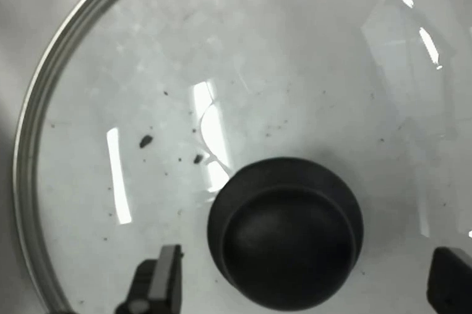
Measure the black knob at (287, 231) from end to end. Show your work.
Actual size ~ 6.3 cm
Edges: (227, 183), (346, 280)
Apparent size = sqrt((346 - 227)**2 + (280 - 183)**2) = 154 px
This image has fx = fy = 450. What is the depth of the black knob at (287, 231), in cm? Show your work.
Distance = focal length * actual size / apparent size = 450 * 6.3 / 154 = 18.4 cm
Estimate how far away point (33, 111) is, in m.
0.217
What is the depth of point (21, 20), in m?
0.208
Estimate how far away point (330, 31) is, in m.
0.192
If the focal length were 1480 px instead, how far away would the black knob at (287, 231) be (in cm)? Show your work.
Distance = focal length * actual size / apparent size = 1480 * 6.3 / 154 = 60.5 cm
